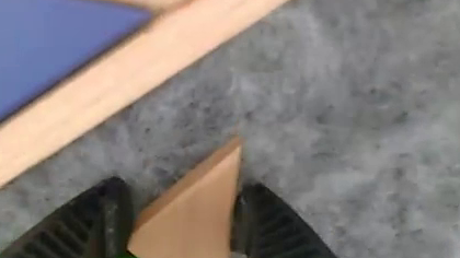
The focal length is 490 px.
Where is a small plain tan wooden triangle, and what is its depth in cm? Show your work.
Pixel: (180, 237)
Edge pixels: (137, 221), (230, 230)
Size in pixels = sqrt((230 - 137)**2 + (230 - 221)**2) = 93 px
Real size ~ 2.3 cm
Distance from the camera = focal length * real size / size in pixels = 490 * 2.3 / 93 = 12.1 cm
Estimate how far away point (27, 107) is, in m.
0.103
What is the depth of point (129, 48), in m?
0.102
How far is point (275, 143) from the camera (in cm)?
11.8
